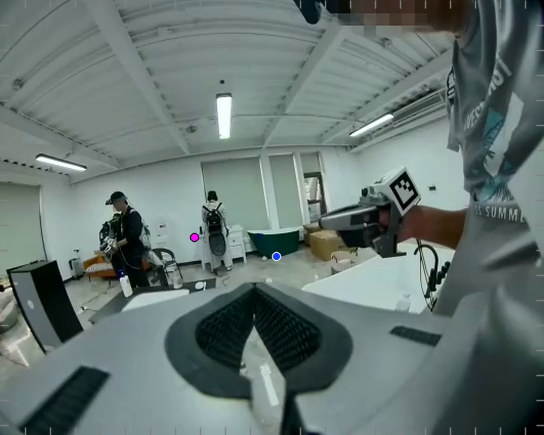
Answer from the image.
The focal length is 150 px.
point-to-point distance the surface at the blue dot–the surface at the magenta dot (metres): 1.95
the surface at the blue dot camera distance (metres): 3.36
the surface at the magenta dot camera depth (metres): 3.36
